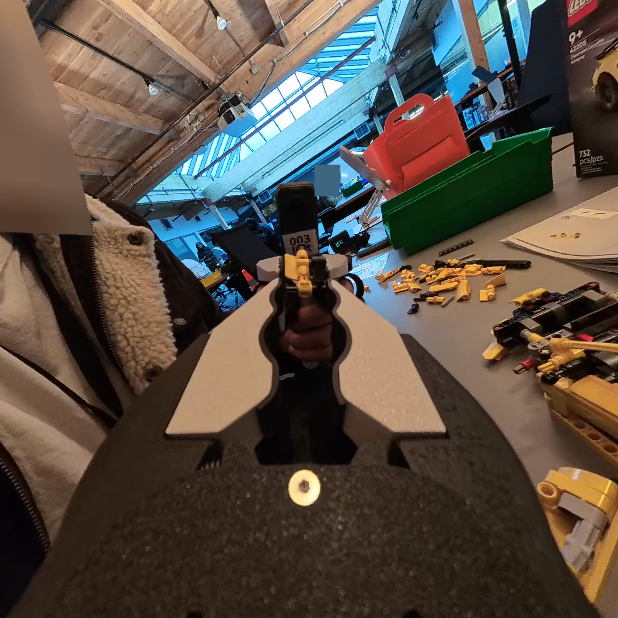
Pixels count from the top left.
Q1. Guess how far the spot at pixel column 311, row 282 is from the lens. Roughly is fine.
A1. It's 15 cm away.

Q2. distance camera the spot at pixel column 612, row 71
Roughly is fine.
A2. 35 cm, roughly.

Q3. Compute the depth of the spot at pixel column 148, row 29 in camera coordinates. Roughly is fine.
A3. Looks like 274 cm.

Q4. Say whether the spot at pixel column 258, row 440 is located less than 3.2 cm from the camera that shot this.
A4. No.

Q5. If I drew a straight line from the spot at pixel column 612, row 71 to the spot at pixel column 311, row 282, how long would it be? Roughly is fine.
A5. About 54 cm apart.

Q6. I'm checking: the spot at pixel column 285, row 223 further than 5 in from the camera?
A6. Yes.

